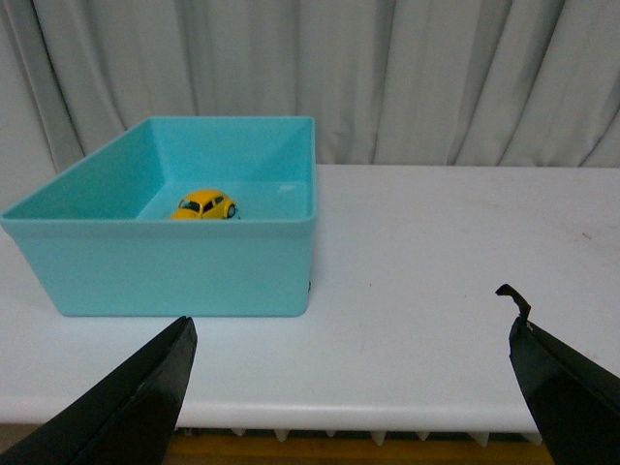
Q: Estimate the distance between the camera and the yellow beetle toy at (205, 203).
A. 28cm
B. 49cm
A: B. 49cm
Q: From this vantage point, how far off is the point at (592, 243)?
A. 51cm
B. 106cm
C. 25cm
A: A. 51cm
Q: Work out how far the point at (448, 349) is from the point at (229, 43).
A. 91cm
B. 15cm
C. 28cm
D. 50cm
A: D. 50cm
